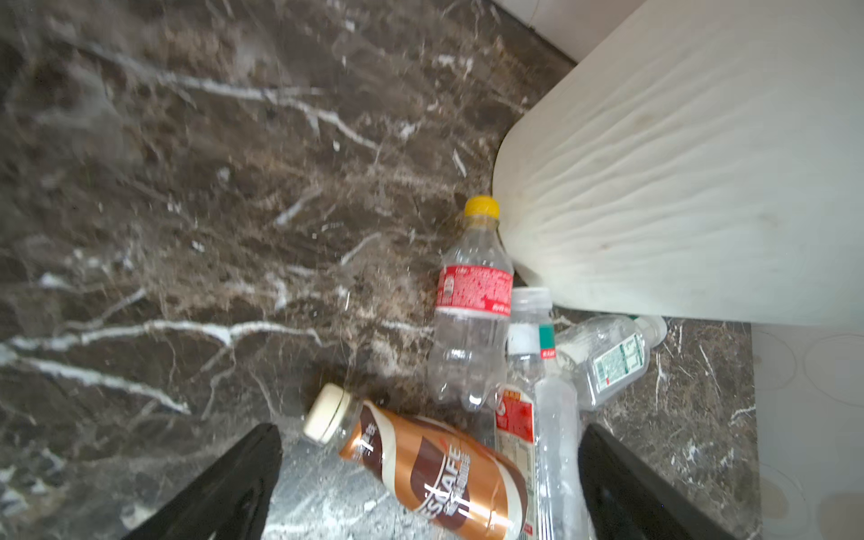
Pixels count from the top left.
What lateral correction lines the TCP up with the brown-orange bottle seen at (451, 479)?

right 0.017 metres

Up or down from the gripper's aim in the wrist cam: how far to the brown-orange bottle?

down 0.117 metres

what depth is the brown-orange bottle at

roughly 0.199 metres

